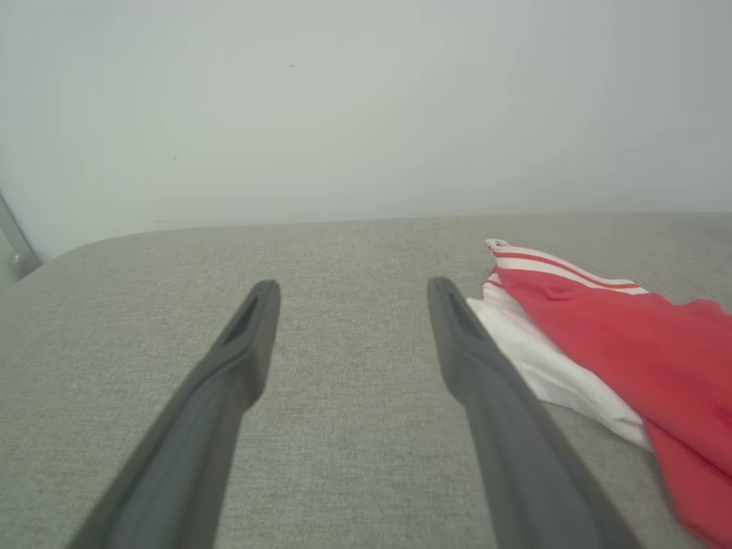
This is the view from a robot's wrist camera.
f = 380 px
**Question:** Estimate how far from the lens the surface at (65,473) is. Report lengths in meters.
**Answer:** Looks like 0.196m.

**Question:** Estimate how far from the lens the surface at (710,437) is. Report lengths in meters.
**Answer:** Looks like 0.157m.

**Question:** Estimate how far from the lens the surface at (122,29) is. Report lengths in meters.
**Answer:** Looks like 0.500m.

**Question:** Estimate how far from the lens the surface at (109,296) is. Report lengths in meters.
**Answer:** Looks like 0.333m.

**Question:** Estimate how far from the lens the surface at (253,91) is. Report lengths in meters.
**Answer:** Looks like 0.543m.

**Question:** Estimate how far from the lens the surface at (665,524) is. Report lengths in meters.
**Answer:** Looks like 0.159m.

